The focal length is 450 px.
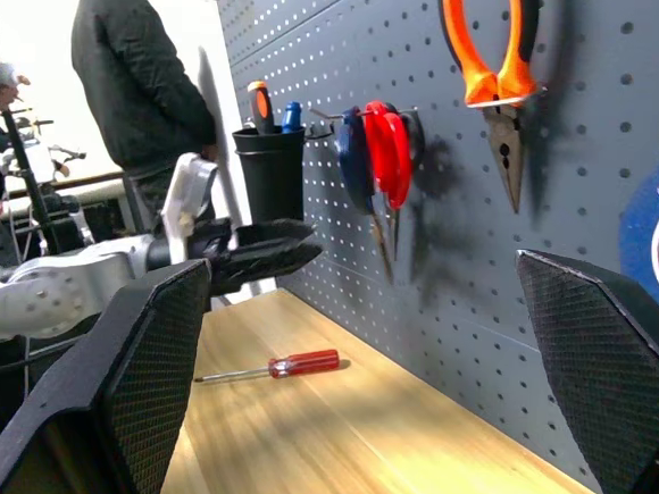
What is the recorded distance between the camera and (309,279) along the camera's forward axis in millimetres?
706

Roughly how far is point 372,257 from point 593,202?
0.27 m

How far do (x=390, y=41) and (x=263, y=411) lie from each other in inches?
15.21

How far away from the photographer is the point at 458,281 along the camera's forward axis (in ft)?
1.27

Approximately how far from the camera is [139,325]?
0.228ft

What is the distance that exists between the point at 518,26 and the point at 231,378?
480 millimetres

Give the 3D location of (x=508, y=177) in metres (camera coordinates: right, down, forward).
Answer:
(0.114, -0.044, 0.287)

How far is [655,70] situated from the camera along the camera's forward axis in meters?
0.21

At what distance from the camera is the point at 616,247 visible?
0.833 ft

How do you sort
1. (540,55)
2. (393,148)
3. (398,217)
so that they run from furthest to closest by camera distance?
(398,217), (393,148), (540,55)

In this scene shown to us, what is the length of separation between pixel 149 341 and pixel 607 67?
0.26 metres

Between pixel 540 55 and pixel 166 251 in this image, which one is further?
pixel 166 251

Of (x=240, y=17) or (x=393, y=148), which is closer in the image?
(x=393, y=148)

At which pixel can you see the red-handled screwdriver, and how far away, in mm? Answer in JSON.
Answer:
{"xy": [270, 366], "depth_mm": 540}

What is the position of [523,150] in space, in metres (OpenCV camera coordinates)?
(0.120, -0.060, 0.279)

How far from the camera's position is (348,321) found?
0.62 metres

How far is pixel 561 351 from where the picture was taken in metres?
0.09

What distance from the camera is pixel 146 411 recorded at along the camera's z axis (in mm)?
68
